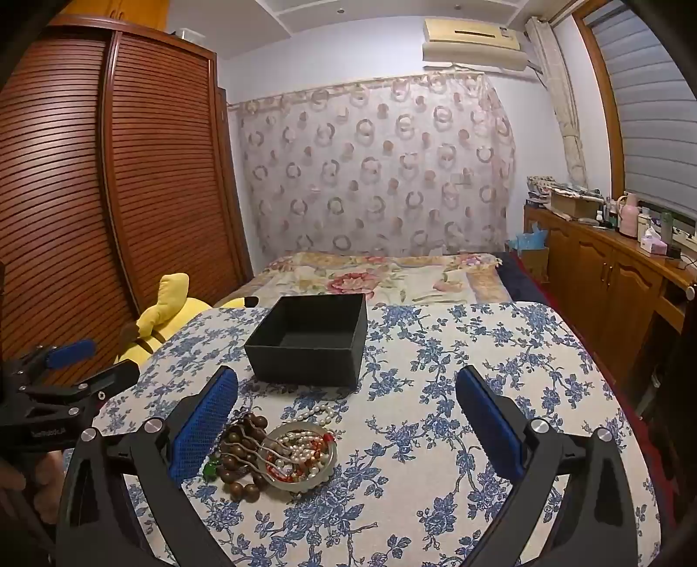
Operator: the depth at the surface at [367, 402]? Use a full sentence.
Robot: The estimated depth of the surface at [367, 402] from the camera is 26.9 centimetres.
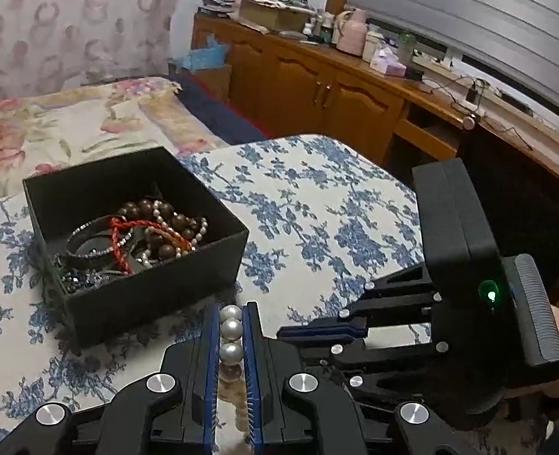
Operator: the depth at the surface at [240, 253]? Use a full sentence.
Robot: The estimated depth of the surface at [240, 253] from the camera is 25.1 centimetres.
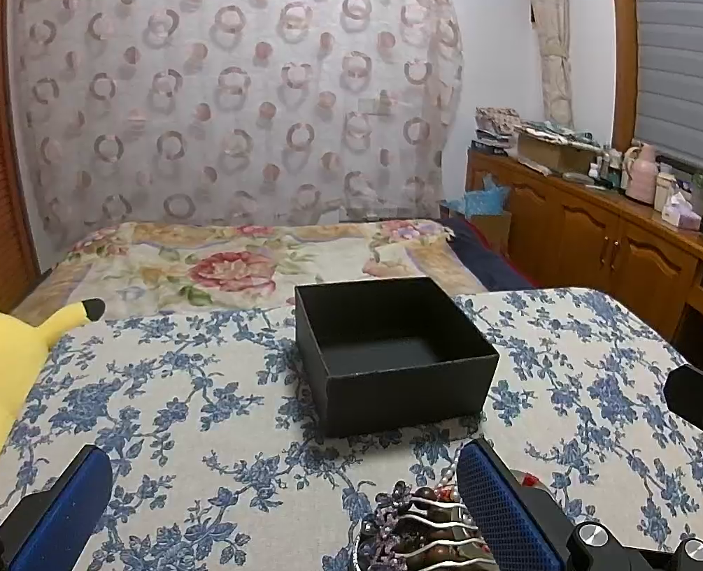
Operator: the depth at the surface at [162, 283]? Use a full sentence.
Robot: The estimated depth of the surface at [162, 283] from the camera is 109.4 centimetres.
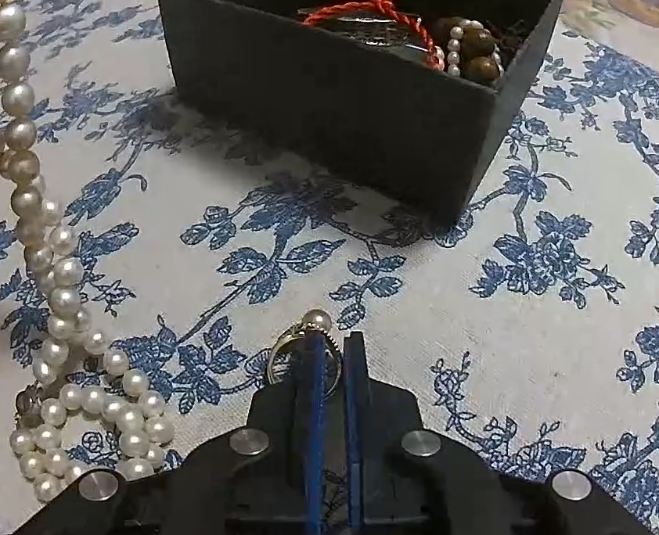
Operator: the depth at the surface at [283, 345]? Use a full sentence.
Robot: The estimated depth of the surface at [283, 345] from the camera is 13.4 centimetres.
